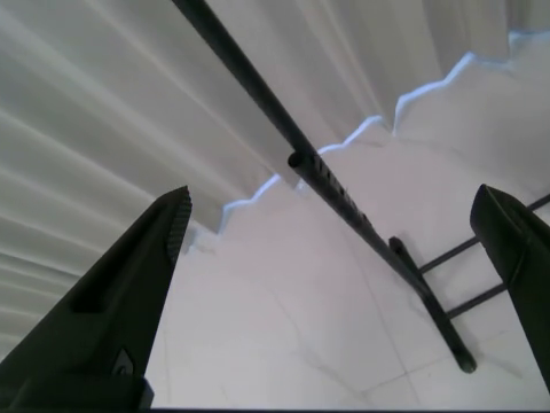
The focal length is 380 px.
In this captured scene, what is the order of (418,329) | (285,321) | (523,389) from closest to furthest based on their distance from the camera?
(523,389)
(418,329)
(285,321)

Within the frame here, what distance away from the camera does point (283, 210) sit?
1400 millimetres

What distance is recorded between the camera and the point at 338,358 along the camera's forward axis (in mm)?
1061

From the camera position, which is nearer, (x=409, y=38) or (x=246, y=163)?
(x=409, y=38)

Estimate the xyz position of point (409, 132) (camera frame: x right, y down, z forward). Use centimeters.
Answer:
(46.7, -25.6, 126.3)

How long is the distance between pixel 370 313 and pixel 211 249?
2.292 ft

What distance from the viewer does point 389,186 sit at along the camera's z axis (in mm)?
1217

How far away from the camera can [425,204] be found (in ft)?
3.683

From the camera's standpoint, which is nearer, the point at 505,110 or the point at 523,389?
the point at 523,389

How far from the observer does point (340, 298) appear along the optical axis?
44.74 inches

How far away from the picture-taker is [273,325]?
4.001ft

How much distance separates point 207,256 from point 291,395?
627 millimetres

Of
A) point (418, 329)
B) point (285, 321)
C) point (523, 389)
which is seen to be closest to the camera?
point (523, 389)

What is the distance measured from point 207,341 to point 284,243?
43.5cm

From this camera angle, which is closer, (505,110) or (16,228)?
(505,110)

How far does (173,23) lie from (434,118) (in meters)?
0.862

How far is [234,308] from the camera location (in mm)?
1329

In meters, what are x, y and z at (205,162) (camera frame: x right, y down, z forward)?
(-0.235, -0.151, 1.305)

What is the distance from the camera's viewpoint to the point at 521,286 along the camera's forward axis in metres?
0.162

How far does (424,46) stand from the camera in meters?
1.150

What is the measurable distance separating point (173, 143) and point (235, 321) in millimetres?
631

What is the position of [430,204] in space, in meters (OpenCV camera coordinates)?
(0.477, -0.005, 1.114)

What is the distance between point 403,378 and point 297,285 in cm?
43.0
